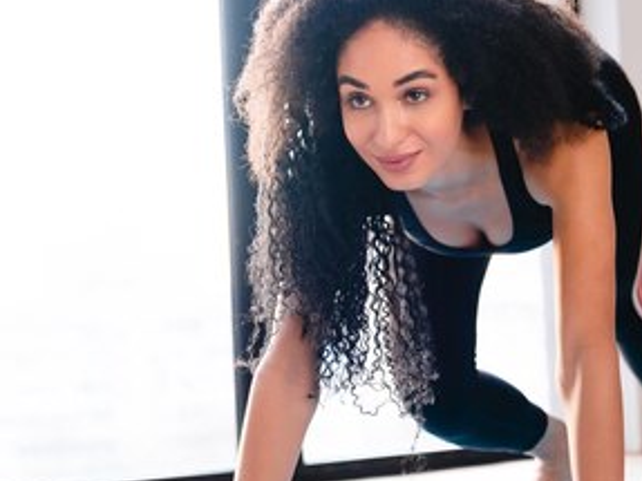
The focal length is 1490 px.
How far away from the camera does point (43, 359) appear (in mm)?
3529

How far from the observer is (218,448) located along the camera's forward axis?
147 inches

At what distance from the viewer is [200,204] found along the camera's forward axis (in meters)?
3.74

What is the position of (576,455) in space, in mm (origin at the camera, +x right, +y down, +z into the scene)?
(274, 231, 1577)

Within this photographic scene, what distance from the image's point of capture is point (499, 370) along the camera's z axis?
4.09 m

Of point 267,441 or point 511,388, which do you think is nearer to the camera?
point 267,441

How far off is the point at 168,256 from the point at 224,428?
0.46 meters

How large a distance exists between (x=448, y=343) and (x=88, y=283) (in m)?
1.66

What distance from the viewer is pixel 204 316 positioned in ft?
12.3

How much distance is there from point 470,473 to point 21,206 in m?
1.28

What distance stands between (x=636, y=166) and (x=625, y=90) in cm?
13

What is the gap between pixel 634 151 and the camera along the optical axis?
2.24 meters

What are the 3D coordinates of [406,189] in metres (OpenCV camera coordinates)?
(0.10, -0.06, 1.72)

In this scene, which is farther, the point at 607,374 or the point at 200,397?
the point at 200,397

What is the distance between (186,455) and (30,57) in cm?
103

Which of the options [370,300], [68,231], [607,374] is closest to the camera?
[607,374]

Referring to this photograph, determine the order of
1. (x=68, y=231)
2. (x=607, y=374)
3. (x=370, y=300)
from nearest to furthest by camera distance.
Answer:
(x=607, y=374) → (x=370, y=300) → (x=68, y=231)

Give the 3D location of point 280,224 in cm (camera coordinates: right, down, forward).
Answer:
(-5, -2, 184)

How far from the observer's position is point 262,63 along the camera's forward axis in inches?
70.0

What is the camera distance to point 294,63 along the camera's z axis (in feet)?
5.66

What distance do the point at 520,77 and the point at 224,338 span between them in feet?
7.11

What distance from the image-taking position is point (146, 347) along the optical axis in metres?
3.66

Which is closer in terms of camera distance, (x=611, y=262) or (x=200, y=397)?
(x=611, y=262)
